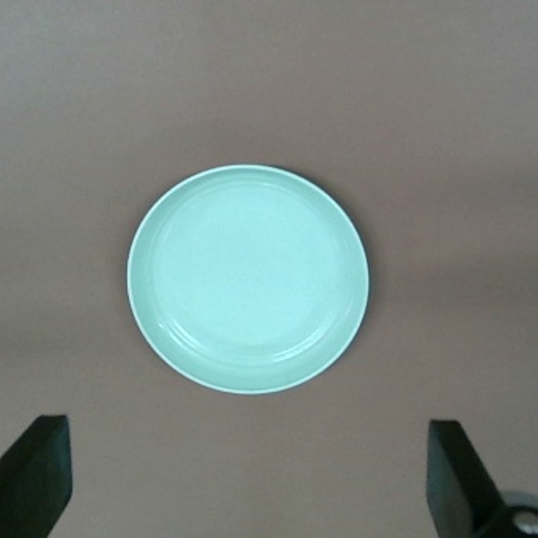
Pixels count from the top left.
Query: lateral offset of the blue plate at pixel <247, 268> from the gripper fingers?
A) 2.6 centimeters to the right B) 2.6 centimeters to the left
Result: B
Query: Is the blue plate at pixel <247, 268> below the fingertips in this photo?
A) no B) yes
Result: A
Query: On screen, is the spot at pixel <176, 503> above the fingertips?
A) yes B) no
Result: B
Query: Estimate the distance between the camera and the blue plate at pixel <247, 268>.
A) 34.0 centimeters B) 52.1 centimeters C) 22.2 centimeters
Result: B
